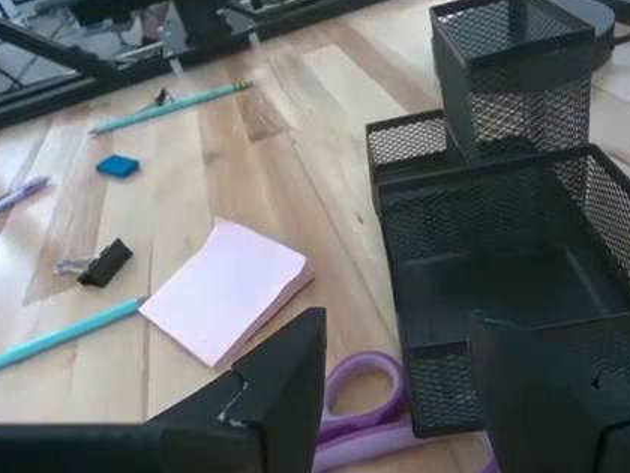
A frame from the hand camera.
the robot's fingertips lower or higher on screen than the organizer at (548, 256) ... lower
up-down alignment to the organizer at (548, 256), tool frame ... down 36 mm
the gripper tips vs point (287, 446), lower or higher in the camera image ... higher
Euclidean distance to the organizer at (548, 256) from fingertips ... 162 mm
